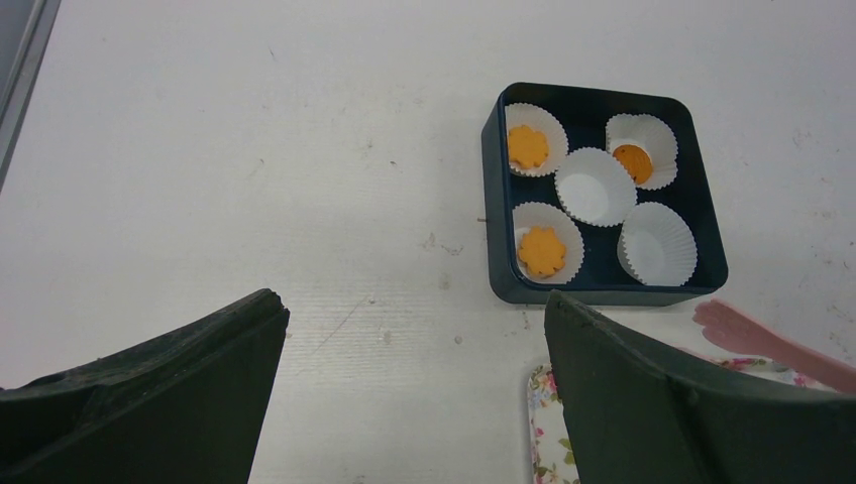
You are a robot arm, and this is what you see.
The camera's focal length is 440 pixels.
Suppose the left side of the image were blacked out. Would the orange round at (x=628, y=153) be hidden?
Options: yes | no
no

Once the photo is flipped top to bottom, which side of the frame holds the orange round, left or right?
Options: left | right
right

